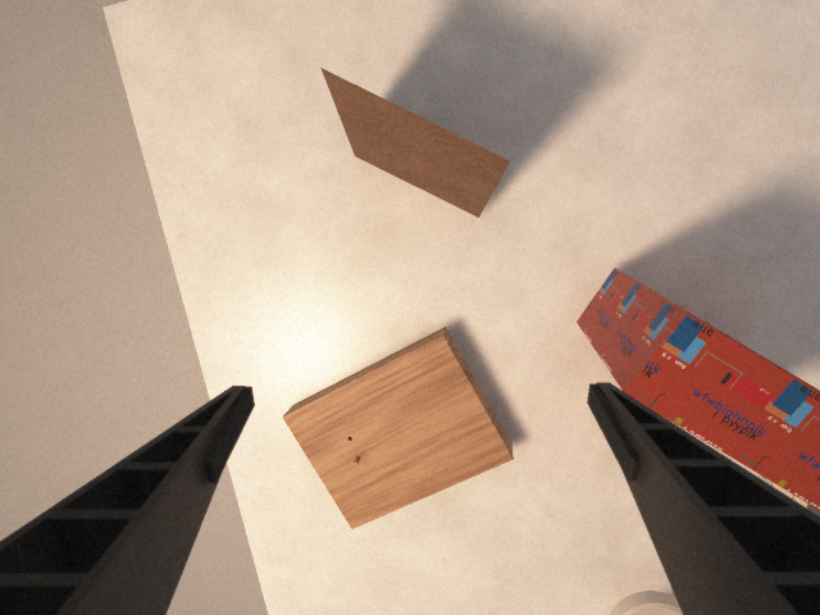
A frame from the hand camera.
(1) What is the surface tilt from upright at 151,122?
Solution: 90°
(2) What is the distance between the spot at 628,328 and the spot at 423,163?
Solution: 199 mm
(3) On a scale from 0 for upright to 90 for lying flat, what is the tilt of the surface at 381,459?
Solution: 90°
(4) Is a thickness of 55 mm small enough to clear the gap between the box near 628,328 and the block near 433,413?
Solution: Yes
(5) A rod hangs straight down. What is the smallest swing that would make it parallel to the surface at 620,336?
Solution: 0°
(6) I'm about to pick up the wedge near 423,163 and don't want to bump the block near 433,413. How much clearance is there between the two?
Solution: 111 mm
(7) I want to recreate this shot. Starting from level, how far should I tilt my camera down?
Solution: 75°
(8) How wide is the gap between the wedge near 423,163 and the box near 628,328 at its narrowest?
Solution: 131 mm
